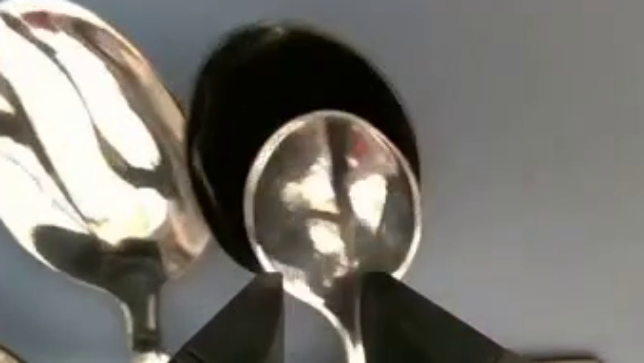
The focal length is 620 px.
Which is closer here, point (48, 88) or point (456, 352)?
point (456, 352)

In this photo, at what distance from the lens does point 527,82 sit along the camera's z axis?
112 mm

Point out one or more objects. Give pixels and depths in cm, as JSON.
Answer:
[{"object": "small spoon", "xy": [333, 204], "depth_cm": 10.8}]

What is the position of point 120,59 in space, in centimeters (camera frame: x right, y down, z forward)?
(-3.4, -2.0, 10.2)

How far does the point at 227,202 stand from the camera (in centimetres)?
11.0

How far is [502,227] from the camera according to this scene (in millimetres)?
122

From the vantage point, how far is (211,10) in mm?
103

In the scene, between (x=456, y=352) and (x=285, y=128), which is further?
(x=285, y=128)

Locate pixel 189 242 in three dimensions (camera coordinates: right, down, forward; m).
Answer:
(-0.024, 0.011, 0.112)

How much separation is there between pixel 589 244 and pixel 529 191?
0.02 m

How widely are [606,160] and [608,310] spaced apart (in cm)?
3.3

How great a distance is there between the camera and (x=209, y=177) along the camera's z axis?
10.9cm

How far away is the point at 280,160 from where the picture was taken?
0.351 ft

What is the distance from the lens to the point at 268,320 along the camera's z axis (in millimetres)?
85

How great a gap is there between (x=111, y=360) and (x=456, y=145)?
0.08 metres

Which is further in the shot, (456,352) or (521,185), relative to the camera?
(521,185)

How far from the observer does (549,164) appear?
0.12m

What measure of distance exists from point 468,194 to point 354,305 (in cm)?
3.0
